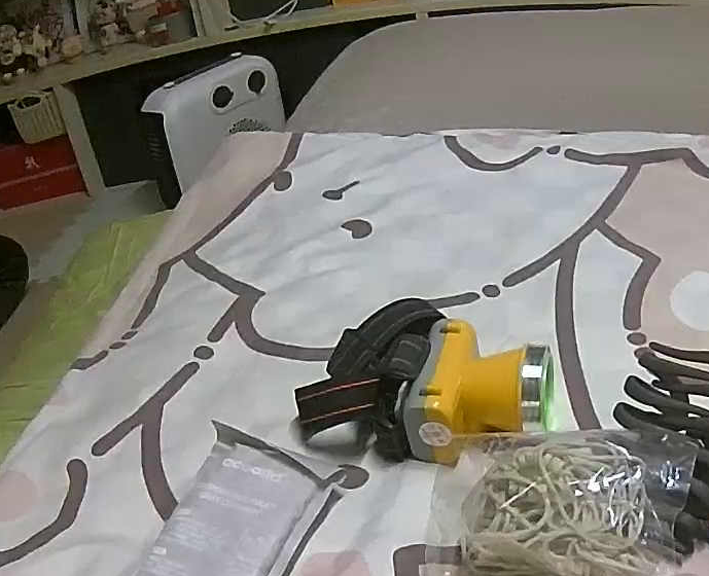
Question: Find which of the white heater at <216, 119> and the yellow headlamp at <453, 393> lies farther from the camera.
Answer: white heater

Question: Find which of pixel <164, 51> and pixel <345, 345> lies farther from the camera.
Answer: pixel <164, 51>

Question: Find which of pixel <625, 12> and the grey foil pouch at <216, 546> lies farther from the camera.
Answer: pixel <625, 12>

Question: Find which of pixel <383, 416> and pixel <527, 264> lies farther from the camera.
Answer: pixel <527, 264>

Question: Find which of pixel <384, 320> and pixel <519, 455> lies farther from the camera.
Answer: pixel <384, 320>

